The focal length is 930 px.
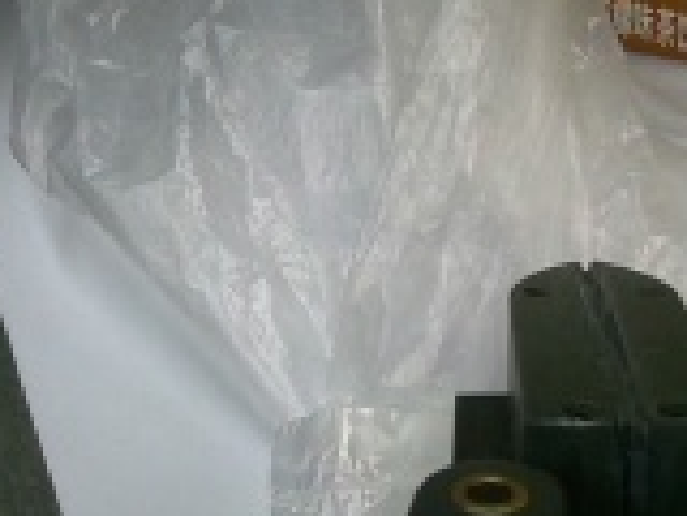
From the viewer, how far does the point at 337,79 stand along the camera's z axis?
0.483 feet

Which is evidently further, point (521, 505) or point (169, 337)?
point (169, 337)

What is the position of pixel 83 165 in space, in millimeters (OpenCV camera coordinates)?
(-39, -14, 155)

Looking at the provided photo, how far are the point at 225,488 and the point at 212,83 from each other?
2.54 inches

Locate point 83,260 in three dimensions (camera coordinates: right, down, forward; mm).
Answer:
(-39, 1, 153)

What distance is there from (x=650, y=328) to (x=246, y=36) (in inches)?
3.70

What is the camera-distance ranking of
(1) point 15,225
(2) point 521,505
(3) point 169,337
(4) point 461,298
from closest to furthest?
(2) point 521,505 < (4) point 461,298 < (3) point 169,337 < (1) point 15,225

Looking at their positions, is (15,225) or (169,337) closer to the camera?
(169,337)

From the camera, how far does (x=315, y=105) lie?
0.15 metres

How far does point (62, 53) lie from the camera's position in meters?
0.17

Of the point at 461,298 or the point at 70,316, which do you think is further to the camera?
the point at 70,316

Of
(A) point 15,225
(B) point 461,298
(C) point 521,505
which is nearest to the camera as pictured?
(C) point 521,505

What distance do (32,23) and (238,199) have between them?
0.224ft

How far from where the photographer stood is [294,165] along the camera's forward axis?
13.7cm

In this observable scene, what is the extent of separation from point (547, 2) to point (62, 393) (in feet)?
0.30

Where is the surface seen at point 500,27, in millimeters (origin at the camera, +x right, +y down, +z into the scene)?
(24, -34, 139)

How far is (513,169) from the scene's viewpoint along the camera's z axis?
11.5 centimetres

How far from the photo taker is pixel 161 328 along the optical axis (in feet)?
0.46

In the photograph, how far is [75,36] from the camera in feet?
0.56

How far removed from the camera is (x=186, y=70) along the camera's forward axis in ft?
0.52

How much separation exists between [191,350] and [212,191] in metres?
0.03

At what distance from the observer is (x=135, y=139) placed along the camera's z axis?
0.506ft
